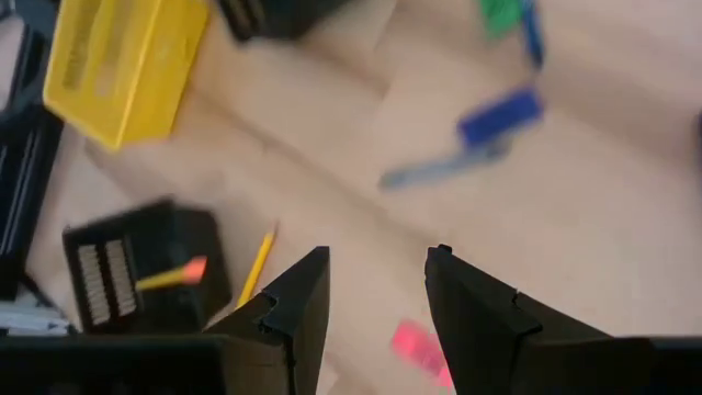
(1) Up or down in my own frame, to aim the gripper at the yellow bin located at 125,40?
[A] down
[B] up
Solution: B
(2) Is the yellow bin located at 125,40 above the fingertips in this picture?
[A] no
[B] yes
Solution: B
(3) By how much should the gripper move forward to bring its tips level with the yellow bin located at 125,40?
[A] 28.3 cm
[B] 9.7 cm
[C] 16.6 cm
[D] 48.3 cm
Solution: A
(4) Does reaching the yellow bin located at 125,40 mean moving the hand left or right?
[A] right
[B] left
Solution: B
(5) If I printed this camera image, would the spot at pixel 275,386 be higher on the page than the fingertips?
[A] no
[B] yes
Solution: A
